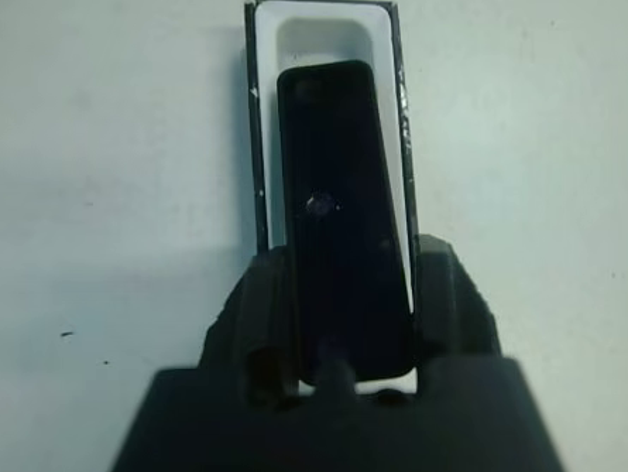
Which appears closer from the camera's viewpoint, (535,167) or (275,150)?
(275,150)

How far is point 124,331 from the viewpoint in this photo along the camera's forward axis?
5.62 inches

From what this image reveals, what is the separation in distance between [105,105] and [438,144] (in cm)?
12.3

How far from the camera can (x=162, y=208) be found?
152 mm

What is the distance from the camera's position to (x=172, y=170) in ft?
0.508

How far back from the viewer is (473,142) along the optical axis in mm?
167

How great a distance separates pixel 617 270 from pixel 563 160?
0.165 ft

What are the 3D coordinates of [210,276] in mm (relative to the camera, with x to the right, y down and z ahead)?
(-36, 14, 149)

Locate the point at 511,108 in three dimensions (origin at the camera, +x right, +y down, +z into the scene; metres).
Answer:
(0.082, -0.053, 0.171)

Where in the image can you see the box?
(260, 118)

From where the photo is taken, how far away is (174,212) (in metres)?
0.152

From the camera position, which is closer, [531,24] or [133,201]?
[133,201]

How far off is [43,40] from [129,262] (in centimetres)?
8.6

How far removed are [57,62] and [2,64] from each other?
0.018 metres

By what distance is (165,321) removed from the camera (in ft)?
0.474

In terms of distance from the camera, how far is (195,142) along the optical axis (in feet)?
0.516

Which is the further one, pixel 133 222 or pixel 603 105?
pixel 603 105

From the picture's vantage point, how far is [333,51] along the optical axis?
6.08 inches
